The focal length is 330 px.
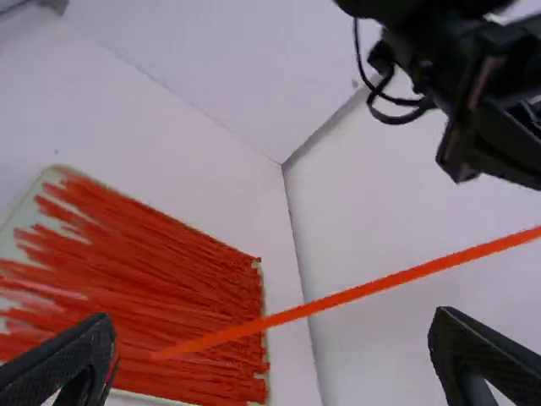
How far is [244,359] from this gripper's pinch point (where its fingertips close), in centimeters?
40.1

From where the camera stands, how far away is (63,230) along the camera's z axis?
0.396 metres

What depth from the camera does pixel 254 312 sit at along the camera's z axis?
529 mm

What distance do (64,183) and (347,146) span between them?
61.9 cm

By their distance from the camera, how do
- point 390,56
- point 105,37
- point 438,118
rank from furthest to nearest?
1. point 105,37
2. point 438,118
3. point 390,56

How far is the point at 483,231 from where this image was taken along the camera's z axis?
1.601 ft

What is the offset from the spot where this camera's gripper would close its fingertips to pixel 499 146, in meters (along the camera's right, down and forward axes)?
(0.128, -0.069, 0.091)

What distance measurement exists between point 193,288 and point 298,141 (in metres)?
0.581

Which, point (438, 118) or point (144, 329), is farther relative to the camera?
point (438, 118)

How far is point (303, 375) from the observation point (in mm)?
533

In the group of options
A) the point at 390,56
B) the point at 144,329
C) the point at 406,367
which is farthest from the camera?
the point at 406,367

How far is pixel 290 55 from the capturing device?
0.769m

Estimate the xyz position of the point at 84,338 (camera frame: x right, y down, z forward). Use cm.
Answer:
(-4.6, 3.2, 8.0)

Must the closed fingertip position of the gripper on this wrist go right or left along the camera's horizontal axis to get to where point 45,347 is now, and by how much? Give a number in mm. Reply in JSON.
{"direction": "left", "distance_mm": 50}

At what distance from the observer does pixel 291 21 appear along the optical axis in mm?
720

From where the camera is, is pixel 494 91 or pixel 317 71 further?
pixel 317 71

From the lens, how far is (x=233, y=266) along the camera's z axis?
55.8 centimetres

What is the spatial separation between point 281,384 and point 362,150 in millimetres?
529

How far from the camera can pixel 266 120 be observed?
87.4 cm

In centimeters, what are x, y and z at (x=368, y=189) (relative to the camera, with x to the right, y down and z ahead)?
(20.7, -3.8, 70.4)

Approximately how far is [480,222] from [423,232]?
0.089 metres

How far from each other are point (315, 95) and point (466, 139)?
2.244 ft

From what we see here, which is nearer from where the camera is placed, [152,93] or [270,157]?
[152,93]

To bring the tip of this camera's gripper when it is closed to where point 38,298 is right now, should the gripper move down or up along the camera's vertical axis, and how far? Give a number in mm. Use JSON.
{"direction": "down", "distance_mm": 57}

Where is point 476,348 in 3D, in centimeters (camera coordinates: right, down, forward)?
(4.6, 3.2, 7.4)

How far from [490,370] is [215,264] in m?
0.486

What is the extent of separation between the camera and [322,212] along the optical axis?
2.556 ft
